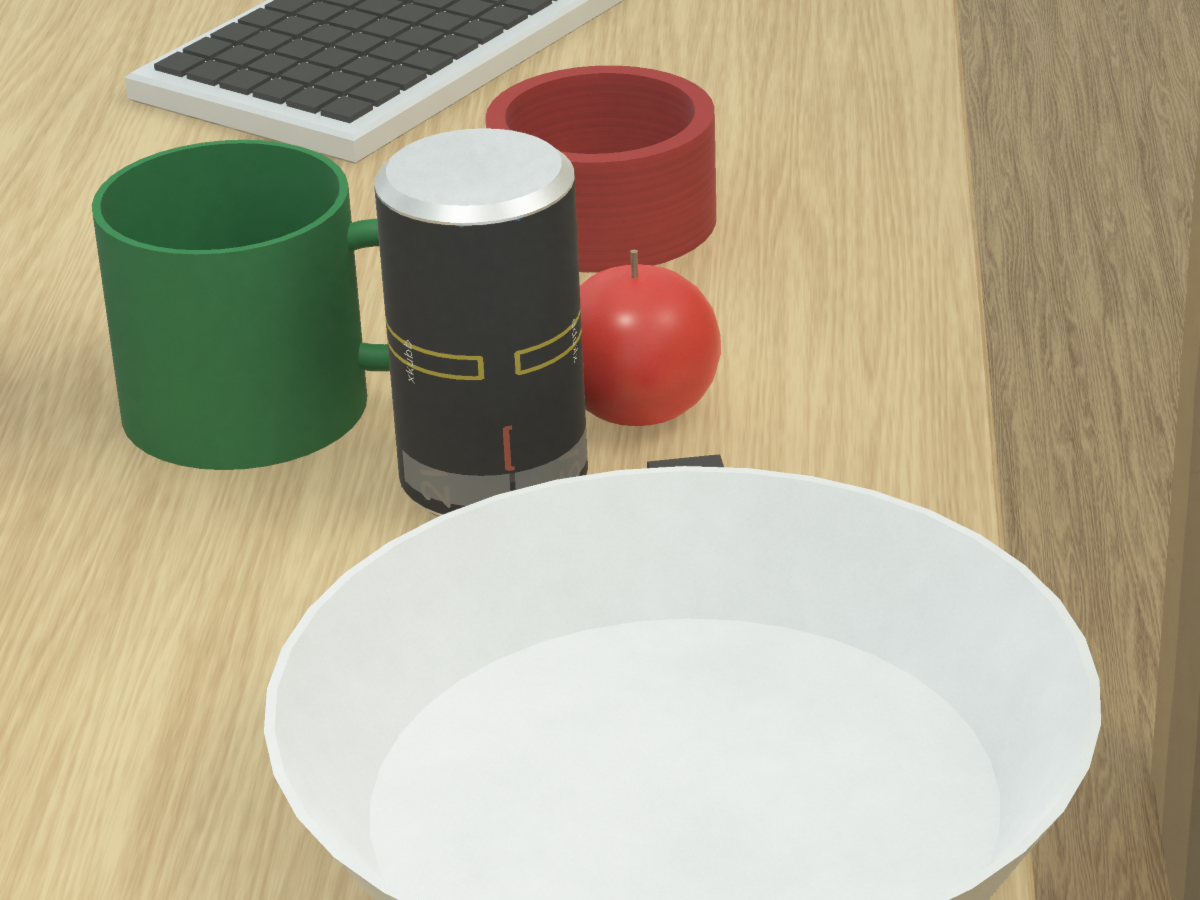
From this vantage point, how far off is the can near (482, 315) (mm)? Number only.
973
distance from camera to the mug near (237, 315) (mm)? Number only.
1026
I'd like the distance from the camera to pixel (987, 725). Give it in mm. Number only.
899
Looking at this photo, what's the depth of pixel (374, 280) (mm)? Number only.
1177
